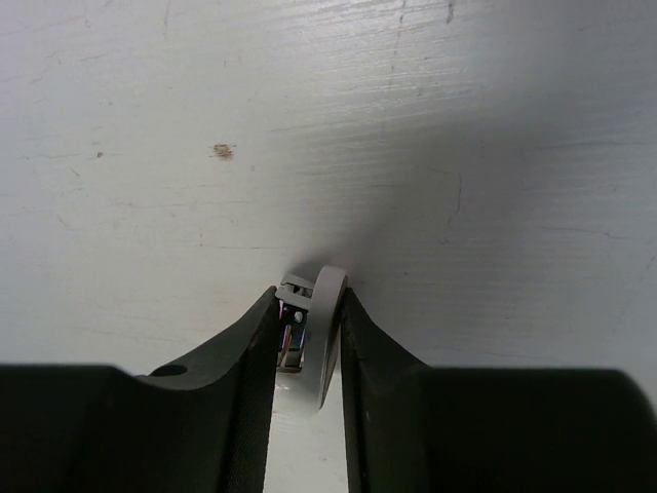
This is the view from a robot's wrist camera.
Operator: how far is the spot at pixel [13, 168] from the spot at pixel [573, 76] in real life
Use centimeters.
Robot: 20.8 centimeters
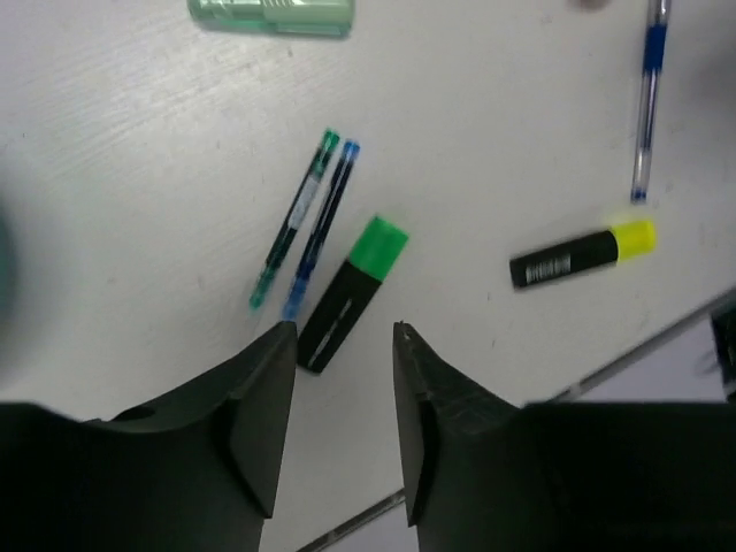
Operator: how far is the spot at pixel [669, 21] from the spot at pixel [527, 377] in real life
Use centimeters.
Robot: 25.9 centimeters
